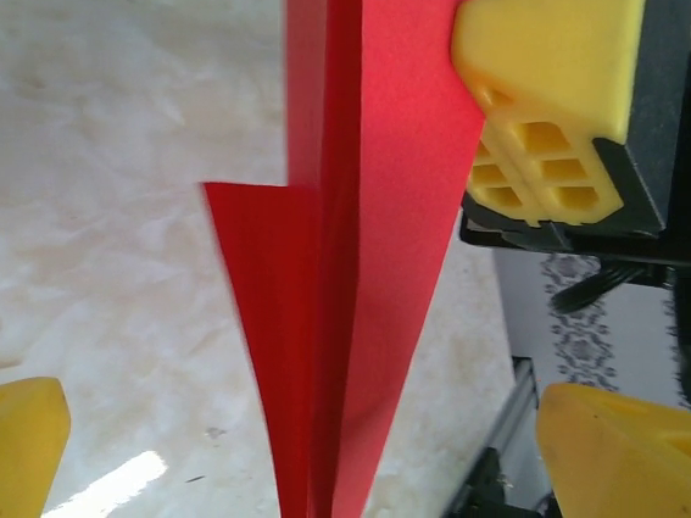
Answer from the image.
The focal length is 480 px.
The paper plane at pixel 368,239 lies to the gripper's right.
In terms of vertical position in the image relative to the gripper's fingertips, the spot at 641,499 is further down.
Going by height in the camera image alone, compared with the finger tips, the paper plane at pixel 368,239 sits higher.
